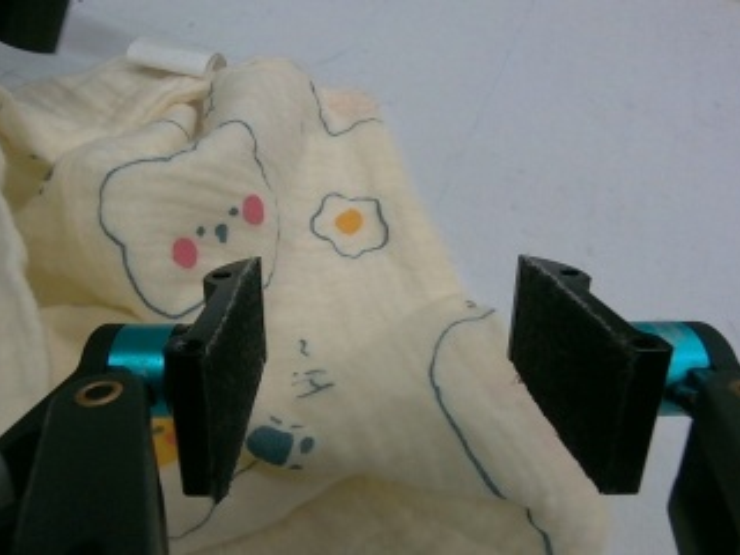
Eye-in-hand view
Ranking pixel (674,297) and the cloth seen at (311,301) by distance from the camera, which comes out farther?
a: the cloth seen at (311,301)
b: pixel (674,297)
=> b
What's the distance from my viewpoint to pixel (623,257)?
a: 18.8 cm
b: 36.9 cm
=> a
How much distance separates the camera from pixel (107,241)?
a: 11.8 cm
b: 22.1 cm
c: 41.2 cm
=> a
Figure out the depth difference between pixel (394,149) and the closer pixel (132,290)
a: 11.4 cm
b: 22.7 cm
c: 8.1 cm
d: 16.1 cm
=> c
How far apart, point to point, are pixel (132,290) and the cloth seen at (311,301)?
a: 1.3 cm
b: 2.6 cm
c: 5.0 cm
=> c
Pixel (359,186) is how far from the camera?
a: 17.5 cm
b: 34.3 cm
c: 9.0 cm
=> a
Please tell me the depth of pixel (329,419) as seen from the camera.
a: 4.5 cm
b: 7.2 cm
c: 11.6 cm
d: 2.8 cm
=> c
